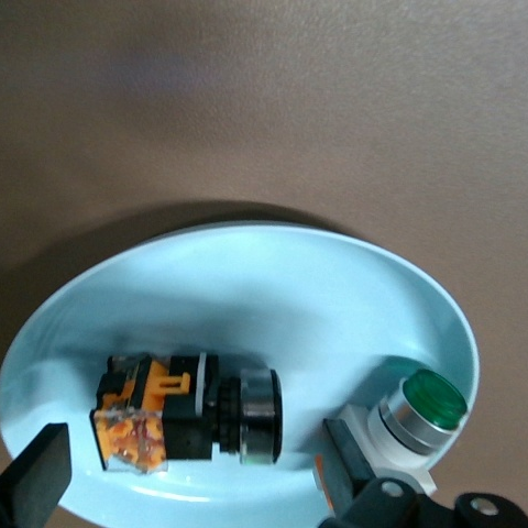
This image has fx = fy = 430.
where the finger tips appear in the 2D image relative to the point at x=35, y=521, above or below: Above.
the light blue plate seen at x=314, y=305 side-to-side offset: 4.3 centimeters right.
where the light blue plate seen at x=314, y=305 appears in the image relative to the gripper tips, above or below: Above.
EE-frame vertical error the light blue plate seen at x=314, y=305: 4.9 centimeters up.
